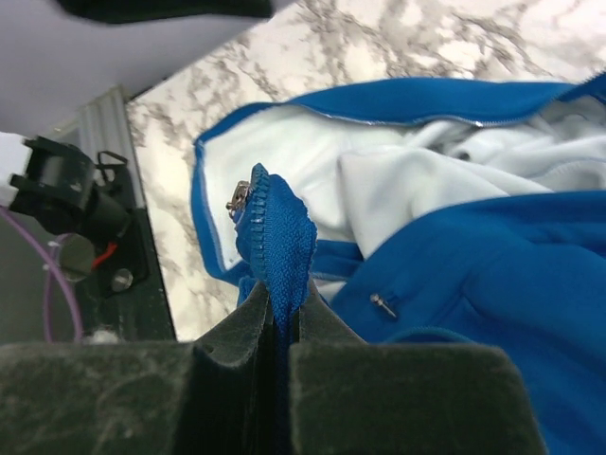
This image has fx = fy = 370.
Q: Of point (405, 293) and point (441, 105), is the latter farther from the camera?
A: Yep
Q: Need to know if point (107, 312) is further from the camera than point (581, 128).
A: Yep
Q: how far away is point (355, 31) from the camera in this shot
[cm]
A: 52 centimeters
